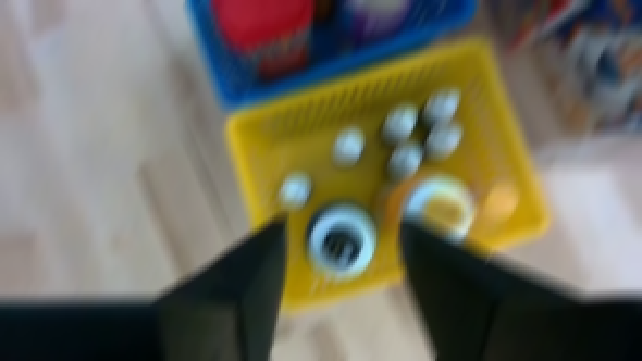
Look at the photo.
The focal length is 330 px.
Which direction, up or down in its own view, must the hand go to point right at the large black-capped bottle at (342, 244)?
down

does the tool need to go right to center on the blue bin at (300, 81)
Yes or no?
No.

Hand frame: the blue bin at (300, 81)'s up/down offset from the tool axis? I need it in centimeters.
up by 4.3

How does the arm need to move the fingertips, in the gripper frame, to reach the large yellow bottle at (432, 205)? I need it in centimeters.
right by 3.5, then up by 0.0, then forward by 2.2

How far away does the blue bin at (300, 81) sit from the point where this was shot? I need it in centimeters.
18.0

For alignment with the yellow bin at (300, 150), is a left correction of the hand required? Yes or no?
Yes.

